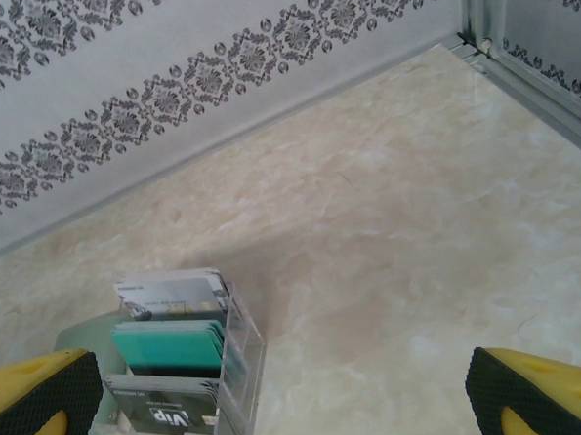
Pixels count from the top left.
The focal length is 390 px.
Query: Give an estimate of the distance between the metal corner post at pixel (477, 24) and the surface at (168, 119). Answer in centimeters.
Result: 40.6 centimeters
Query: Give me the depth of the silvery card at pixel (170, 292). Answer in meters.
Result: 0.281 meters
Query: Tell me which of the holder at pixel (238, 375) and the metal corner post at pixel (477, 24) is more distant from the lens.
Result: the metal corner post
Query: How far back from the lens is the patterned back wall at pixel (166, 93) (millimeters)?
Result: 468 millimeters
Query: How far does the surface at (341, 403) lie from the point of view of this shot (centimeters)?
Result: 26.0 centimeters
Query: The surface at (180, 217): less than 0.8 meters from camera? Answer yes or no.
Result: yes
